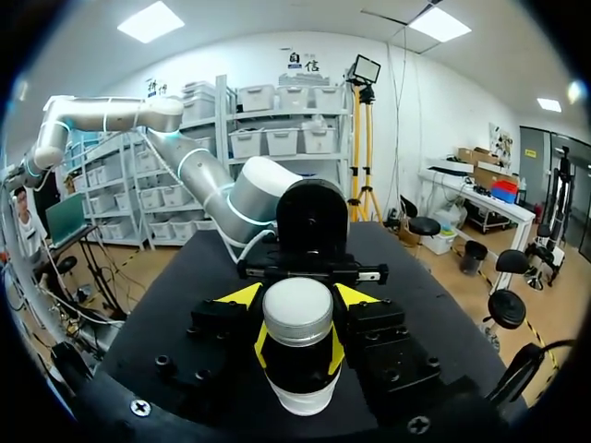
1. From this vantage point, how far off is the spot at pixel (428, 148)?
212 centimetres.
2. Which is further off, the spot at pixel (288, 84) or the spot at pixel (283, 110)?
The spot at pixel (288, 84).
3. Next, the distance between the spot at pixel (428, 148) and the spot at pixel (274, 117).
204 centimetres.
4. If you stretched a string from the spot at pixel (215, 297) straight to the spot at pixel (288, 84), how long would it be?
220 centimetres.
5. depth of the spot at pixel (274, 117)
183 centimetres.
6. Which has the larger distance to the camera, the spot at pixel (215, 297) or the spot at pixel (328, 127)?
The spot at pixel (328, 127).
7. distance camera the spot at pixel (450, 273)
140 centimetres.
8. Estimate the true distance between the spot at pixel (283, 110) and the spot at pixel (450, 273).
217 centimetres.
